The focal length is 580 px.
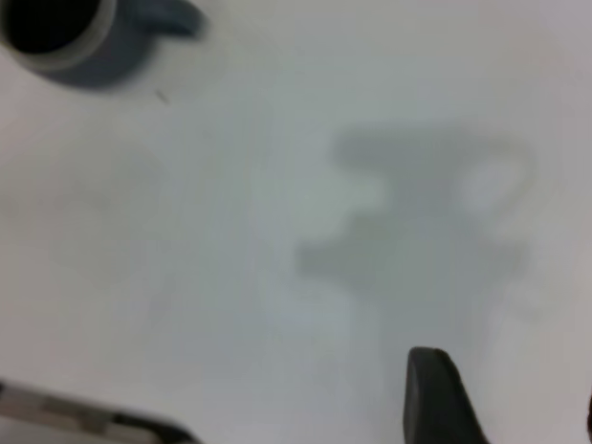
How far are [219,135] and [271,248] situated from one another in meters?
0.094

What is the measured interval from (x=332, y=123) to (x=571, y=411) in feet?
0.931

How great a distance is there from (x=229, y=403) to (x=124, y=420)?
0.264 ft

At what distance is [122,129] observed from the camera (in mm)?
439

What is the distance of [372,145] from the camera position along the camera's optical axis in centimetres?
43.5

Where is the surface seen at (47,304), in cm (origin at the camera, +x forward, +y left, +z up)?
(44.7, 19.1, -6.4)

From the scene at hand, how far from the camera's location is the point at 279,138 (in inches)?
17.17

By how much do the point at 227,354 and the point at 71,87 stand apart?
233mm

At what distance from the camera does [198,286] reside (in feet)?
1.457

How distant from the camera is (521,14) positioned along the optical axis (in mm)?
427

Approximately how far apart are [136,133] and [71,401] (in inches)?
8.34

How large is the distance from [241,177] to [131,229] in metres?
0.093

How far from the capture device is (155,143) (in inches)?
17.27

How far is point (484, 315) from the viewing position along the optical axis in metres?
0.442

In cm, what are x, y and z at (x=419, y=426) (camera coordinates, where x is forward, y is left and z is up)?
(9.0, -1.9, -3.2)

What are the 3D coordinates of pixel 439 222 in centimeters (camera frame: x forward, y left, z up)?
(43.8, -10.7, 0.0)

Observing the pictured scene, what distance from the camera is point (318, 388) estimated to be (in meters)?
0.447

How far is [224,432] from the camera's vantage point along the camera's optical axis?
1.474 feet
